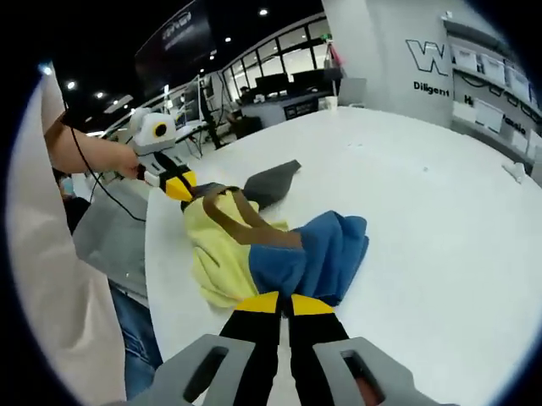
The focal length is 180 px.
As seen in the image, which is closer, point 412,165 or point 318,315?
point 318,315

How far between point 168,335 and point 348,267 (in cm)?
25.1

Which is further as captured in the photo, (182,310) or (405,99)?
(405,99)

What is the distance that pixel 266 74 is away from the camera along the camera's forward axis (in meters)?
3.886

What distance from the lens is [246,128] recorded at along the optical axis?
2.734 m

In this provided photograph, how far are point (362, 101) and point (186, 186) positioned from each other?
2359 millimetres

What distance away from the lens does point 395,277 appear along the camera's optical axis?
17.4 cm

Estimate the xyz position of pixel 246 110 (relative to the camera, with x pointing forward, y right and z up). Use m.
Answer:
(2.569, -0.570, 1.669)

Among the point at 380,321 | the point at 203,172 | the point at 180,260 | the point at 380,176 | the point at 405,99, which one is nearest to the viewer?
the point at 380,321

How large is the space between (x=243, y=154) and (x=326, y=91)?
7.680 feet

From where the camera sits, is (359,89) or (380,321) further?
(359,89)

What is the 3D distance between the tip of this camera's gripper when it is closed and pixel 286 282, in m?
0.008

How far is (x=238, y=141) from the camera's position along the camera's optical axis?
0.740 meters

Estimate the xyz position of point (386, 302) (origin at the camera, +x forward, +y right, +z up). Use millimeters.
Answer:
(155, 116, -101)

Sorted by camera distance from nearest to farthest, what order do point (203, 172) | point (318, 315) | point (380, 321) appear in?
point (318, 315)
point (380, 321)
point (203, 172)

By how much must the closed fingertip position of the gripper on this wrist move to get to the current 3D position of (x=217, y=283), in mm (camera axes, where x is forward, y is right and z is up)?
(43, -80, -21)

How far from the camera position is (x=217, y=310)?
191 millimetres

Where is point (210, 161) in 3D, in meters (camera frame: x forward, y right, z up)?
(0.621, -0.268, 0.188)

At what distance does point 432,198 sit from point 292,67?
446.4 centimetres

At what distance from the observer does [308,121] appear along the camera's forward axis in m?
0.769

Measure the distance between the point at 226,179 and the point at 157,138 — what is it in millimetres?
240

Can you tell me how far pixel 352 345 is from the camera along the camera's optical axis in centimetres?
5.0

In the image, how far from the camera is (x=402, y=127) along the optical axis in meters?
0.550

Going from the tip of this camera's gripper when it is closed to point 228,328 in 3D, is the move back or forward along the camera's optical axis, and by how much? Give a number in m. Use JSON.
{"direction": "back", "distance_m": 0.062}

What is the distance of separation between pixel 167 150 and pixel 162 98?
626.6 cm

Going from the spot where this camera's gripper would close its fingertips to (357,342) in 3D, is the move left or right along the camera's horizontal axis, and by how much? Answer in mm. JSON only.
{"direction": "right", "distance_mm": 18}

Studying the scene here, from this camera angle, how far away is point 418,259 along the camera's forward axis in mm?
179
